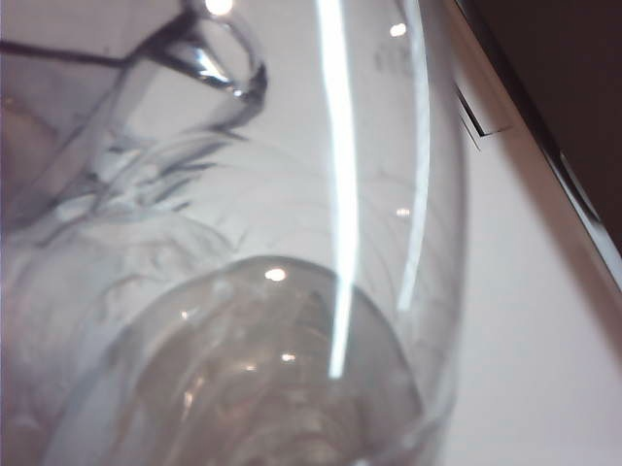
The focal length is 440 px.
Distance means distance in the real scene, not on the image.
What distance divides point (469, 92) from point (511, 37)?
0.353 ft

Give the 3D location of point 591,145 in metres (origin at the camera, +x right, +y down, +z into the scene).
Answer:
(0.294, -0.093, 0.475)

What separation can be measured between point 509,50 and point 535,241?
23.4 cm

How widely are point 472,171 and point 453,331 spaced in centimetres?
16.5

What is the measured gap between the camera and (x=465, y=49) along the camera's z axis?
496mm

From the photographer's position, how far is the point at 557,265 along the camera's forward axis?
1.401ft

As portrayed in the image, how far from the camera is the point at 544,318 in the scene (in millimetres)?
370

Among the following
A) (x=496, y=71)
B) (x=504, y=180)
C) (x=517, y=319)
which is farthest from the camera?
(x=496, y=71)

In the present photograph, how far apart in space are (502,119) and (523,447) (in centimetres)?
33.5

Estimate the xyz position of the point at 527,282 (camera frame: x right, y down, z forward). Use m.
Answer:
(0.179, 0.043, 0.376)

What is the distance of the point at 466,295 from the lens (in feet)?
1.025

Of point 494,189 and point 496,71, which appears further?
point 496,71

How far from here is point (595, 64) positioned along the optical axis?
449 millimetres

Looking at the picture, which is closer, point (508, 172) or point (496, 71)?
point (508, 172)

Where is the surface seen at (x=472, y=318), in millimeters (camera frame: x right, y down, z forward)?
(108, 60, 305)

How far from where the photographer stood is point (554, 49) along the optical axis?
47.3 cm

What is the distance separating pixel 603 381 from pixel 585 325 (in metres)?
0.050

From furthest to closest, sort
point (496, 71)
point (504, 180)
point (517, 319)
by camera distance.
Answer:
point (496, 71), point (504, 180), point (517, 319)

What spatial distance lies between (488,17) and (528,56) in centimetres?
6.7

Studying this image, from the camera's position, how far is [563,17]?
45.8 cm

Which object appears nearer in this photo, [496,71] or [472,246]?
[472,246]

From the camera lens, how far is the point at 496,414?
28.2 centimetres

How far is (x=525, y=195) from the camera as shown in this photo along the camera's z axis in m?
0.443
